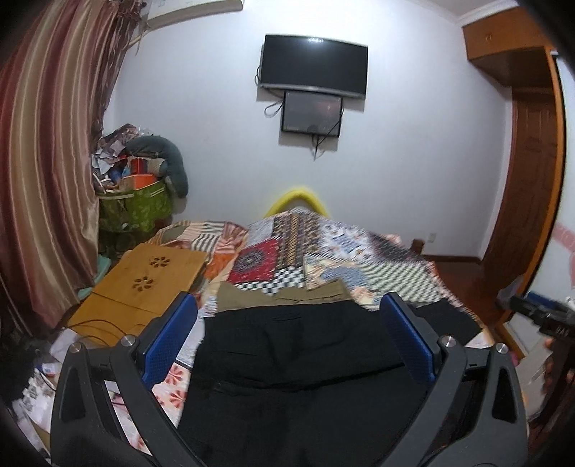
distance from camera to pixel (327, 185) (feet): 5
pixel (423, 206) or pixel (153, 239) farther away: pixel (423, 206)
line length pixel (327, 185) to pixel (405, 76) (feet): 4
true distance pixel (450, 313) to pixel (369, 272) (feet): 1
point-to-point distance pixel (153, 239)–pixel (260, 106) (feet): 4
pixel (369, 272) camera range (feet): 2
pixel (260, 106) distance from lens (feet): 5
